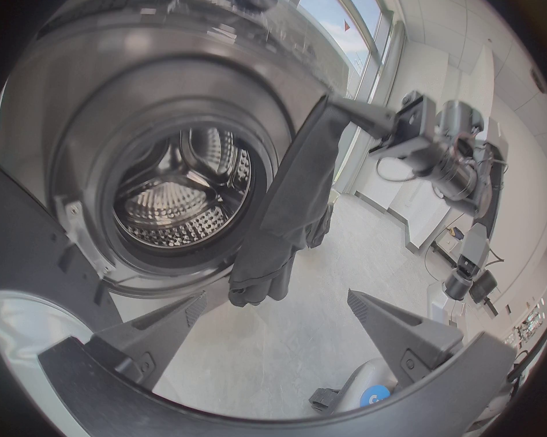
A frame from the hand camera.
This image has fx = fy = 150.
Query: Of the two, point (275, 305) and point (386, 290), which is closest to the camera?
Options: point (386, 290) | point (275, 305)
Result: point (275, 305)
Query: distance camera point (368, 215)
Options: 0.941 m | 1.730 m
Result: 1.730 m
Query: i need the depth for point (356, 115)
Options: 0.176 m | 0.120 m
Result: 0.120 m
